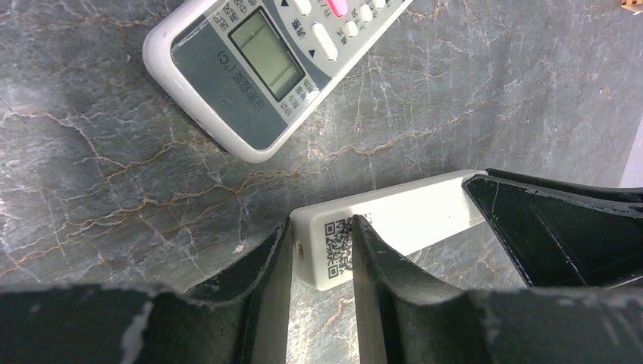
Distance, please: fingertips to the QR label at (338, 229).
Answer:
0.3 inches
